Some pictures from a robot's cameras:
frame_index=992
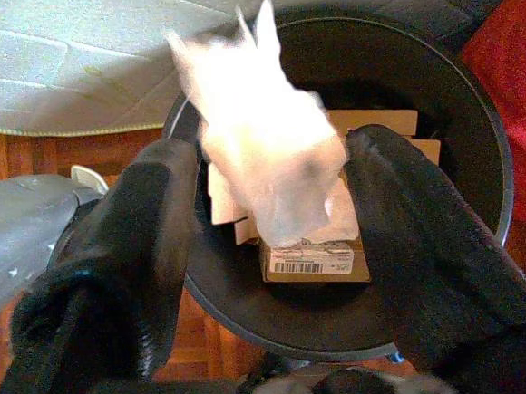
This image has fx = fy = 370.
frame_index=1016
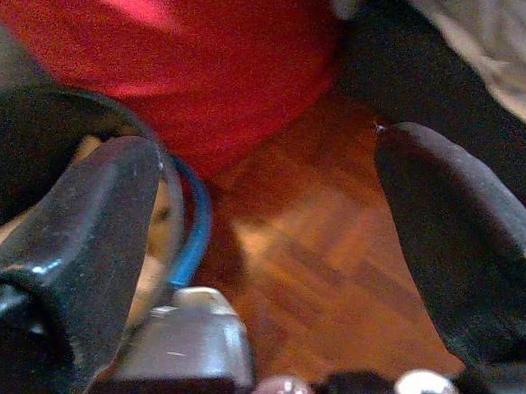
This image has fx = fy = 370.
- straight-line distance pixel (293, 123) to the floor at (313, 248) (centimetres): 21.8
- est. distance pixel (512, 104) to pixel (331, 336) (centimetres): 40.1
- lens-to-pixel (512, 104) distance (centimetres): 43.1
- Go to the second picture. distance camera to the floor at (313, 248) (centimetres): 59.5
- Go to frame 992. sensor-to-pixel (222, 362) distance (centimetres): 66.2
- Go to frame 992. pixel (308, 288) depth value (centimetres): 40.1
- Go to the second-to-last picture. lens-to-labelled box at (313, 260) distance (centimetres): 37.7
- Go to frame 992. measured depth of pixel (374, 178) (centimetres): 7.9
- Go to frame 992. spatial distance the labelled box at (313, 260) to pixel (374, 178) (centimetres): 30.7
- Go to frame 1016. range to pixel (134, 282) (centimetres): 8.3
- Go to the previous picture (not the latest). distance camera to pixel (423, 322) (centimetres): 6.4
